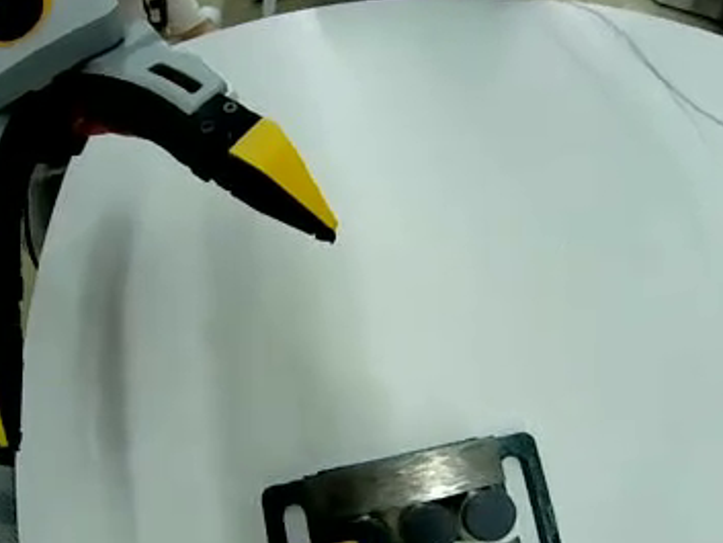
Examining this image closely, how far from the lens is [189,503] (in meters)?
0.19

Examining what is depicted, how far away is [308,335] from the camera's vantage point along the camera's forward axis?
0.773ft

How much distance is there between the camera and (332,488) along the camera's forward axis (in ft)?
0.50

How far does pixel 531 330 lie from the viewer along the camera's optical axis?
228 millimetres

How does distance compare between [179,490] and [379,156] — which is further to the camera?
[379,156]

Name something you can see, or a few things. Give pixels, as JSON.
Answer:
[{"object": "dark metal vise", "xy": [295, 505]}]

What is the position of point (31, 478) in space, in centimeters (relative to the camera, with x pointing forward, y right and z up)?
(19.6, -21.4, -12.4)

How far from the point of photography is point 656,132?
1.047 ft

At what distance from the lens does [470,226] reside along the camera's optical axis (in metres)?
0.27

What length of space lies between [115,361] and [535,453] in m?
0.25

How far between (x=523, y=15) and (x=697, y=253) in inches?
13.76

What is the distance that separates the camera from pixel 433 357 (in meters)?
0.22

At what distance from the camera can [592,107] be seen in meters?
0.33

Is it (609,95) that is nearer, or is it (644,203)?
(644,203)

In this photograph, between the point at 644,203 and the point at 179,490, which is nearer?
the point at 179,490

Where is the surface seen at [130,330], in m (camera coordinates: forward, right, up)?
(0.246, -0.147, -0.034)

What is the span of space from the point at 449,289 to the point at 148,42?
0.20m

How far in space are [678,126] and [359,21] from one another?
34.8 cm
